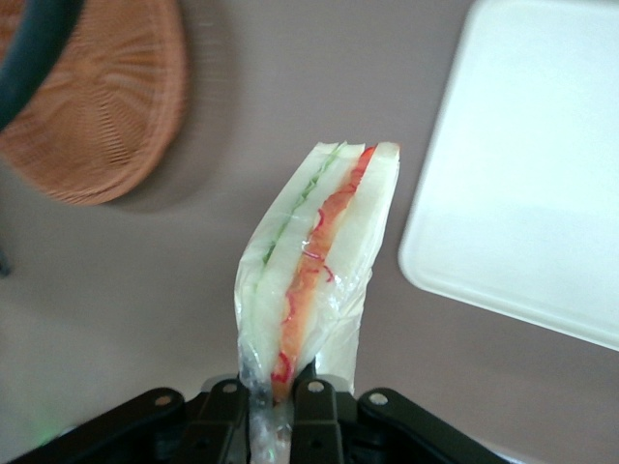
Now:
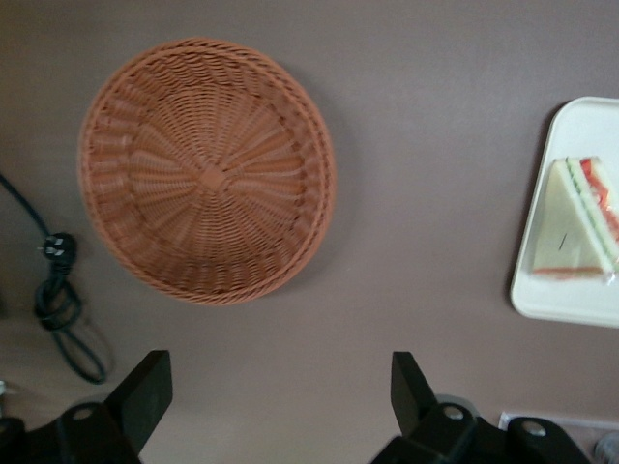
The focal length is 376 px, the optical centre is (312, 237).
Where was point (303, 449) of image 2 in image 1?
hidden
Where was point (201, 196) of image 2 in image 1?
[77, 88]
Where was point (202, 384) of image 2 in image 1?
[82, 297]
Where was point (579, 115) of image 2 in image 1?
[513, 15]
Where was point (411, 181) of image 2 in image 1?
[290, 93]
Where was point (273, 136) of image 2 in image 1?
[141, 23]
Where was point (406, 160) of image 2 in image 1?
[286, 66]
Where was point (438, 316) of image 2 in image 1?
hidden
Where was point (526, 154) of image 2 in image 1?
[435, 68]
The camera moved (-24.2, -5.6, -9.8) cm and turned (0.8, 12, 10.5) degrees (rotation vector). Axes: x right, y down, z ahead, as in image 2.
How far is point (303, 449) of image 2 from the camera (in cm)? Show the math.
Match in image 1: hidden, so can't triangulate
Depth ≈ 55.8 cm
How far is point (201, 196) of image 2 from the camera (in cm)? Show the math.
Match in image 1: (77, 88)
Lens distortion: small
Corrected for the turn = (77, 88) rotated by (-0.8, -12, -10.5) degrees = (-79, 128)
Parallax in x = -79 − 201 = -280 px
Pixels from centre = -79 − 312 = -391 px
Depth = (focal length × move right − pixels from centre × move ahead) / parallax = (376 × (-24.2) − (-391) × (-9.8)) / (-280) = (-9099.2 − 3831.8) / (-280) = -12931 / (-280) = 46.2 cm
